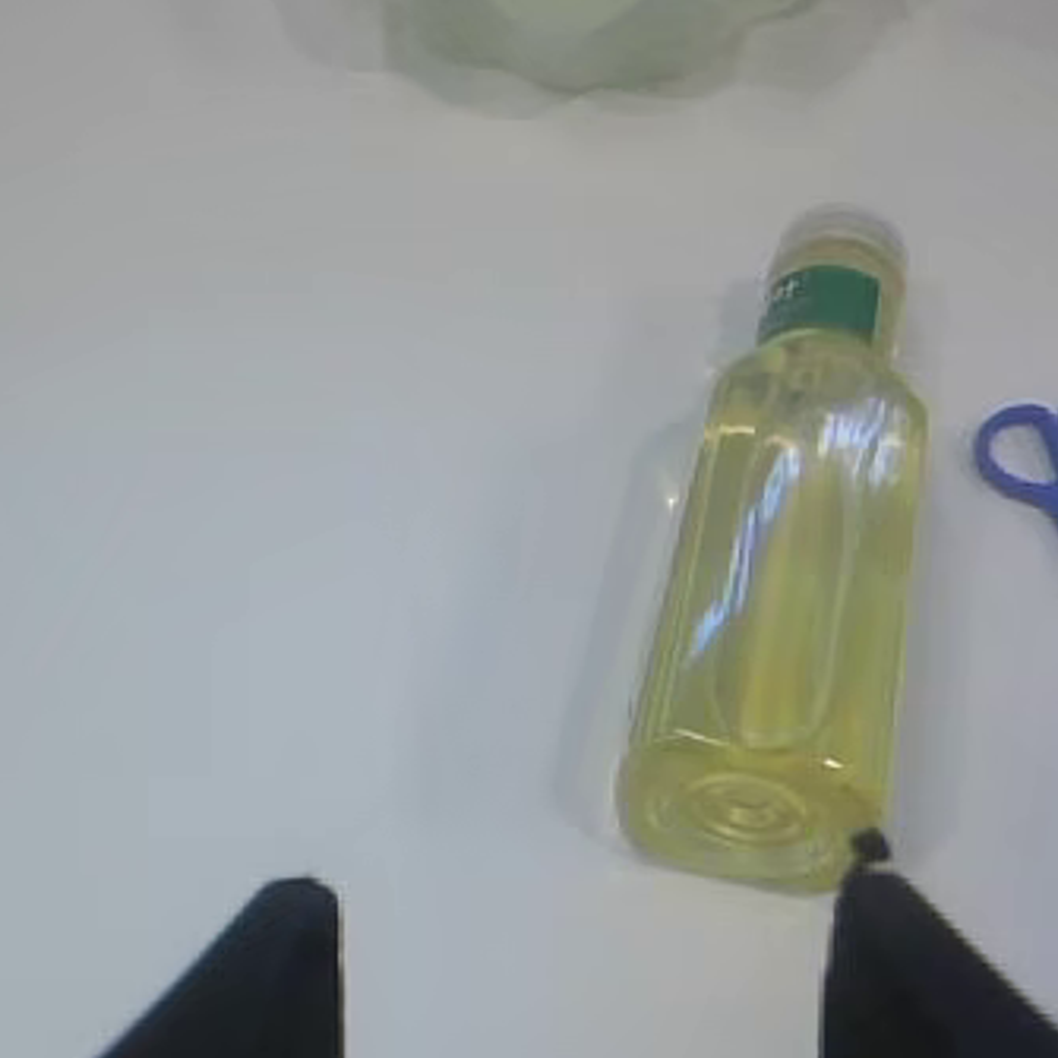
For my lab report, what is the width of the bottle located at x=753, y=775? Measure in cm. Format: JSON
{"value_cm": 5.7}
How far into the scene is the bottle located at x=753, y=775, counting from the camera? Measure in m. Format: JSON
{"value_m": 0.347}
